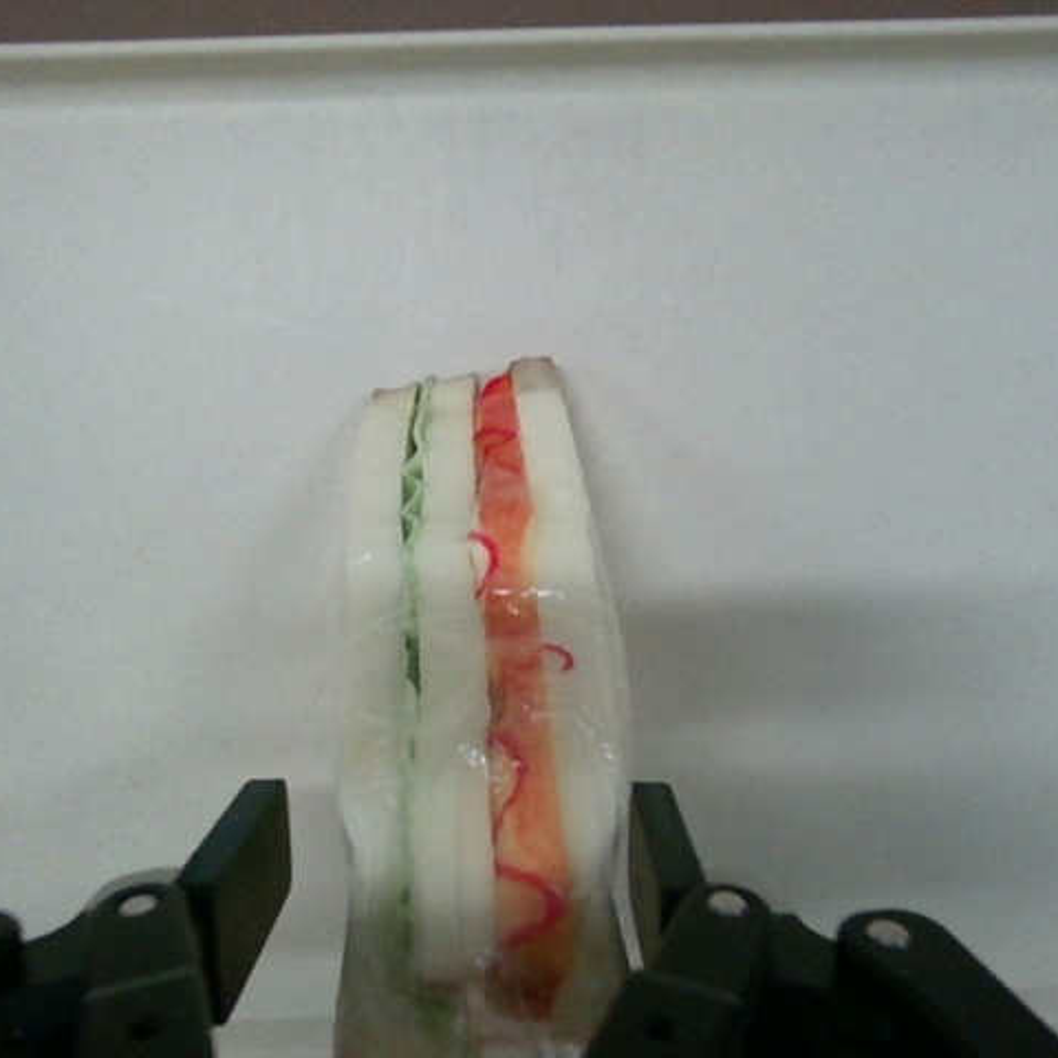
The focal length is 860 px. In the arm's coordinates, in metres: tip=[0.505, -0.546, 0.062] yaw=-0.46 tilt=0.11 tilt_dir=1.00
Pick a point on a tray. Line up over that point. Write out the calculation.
Tray: at (918, 333)
Where the gripper would land: (462, 814)
Error right in the image ≈ 0.114 m
Error up in the image ≈ 0.100 m
Image right, in the arm's axes = (cos(yaw), sin(yaw)) = (cos(-0.46), sin(-0.46)) = (0.896, -0.444)
Image up, in the arm's axes = (-sin(yaw), cos(yaw)) = (0.444, 0.896)
Move = error right × image right + error up × image up = 0.114 × (0.896, -0.444) + 0.100 × (0.444, 0.896) = (0.147, 0.039) m
Goal = tip + move = (0.505, -0.546) + (0.147, 0.039) = (0.652, -0.507) m
Distance to move = √(0.147² + 0.039²) = 0.152 m
Lined up before moving (within 0.02 m)? 0.152 ≥ 0.02, so no
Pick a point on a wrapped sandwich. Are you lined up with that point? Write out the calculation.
Wrapped sandwich: at (477, 706)
Where the gripper would land: (462, 814)
Error right in the image ≈ 0.005 m
Error up in the image ≈ 0.025 m
Image right, in the arm's axes = (cos(yaw), sin(yaw)) = (cos(-0.46), sin(-0.46)) = (0.896, -0.444)
Image up, in the arm's axes = (-sin(yaw), cos(yaw)) = (0.444, 0.896)
Move = error right × image right + error up × image up = 0.005 × (0.896, -0.444) + 0.025 × (0.444, 0.896) = (0.016, 0.020) m
Goal = tip + move = (0.505, -0.546) + (0.016, 0.020) = (0.521, -0.526) m
Distance to move = √(0.016² + 0.020²) = 0.026 m
Lined up (within 0.02 m)? 0.026 ≥ 0.02, so no
